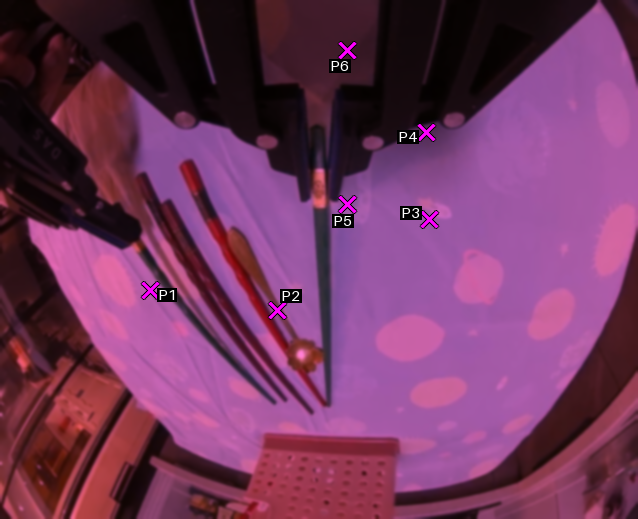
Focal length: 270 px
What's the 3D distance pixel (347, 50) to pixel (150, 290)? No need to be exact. ~230 millimeters.
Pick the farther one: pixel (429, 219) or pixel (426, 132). Pixel (429, 219).
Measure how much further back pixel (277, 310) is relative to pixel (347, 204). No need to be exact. ~45 millimeters.
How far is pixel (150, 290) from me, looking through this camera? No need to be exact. ~201 millimeters.
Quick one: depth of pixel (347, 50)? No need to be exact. ~97 millimeters.
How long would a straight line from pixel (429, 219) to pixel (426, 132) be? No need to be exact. ~46 millimeters.
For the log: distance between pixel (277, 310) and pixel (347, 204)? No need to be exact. ~90 millimeters.
